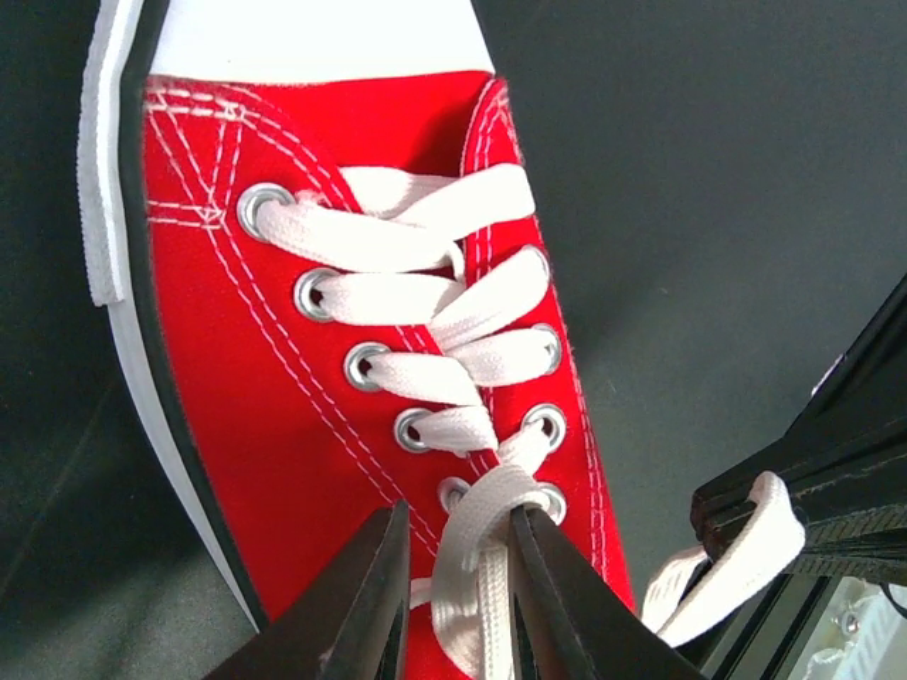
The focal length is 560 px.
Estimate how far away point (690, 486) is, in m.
0.223
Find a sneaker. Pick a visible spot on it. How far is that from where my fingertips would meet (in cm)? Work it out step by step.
Where the fingertips would meet: pixel (458, 536), depth ≈ 9.6 cm
Sneaker: pixel (319, 272), depth ≈ 9.7 cm
Ahead = object depth - fingertip depth = 9.7 - 9.6 = 0.1 cm
Right of the fingertips ≈ -2.4 cm
Down from the fingertips ≈ -4.6 cm
Total distance = √(ahead² + right² + down²) = √(0.1² + (-2.4)² + (-4.6)²) = 5.2 cm
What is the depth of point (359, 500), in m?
0.108
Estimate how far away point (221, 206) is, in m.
0.091
